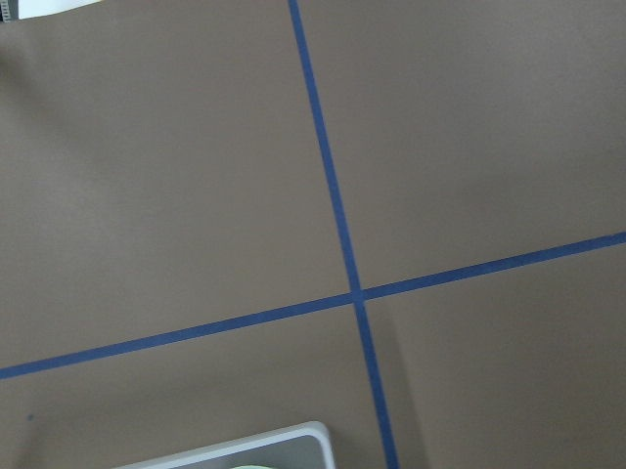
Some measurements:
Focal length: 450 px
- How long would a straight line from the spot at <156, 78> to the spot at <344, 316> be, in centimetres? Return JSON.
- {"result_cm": 32.5}
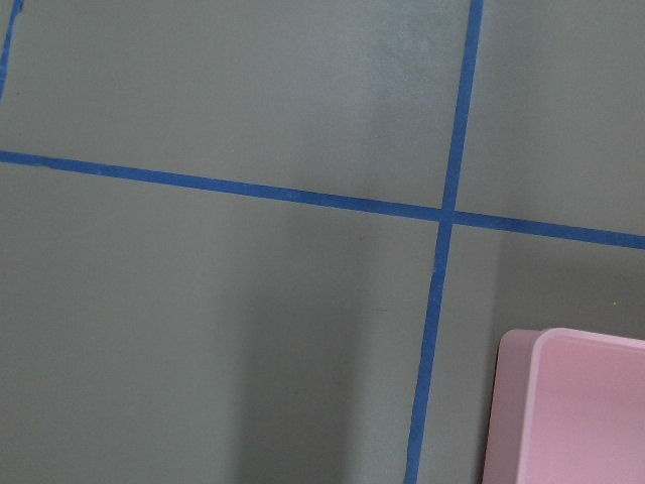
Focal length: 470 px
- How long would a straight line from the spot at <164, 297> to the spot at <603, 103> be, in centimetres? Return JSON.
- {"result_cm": 37.3}
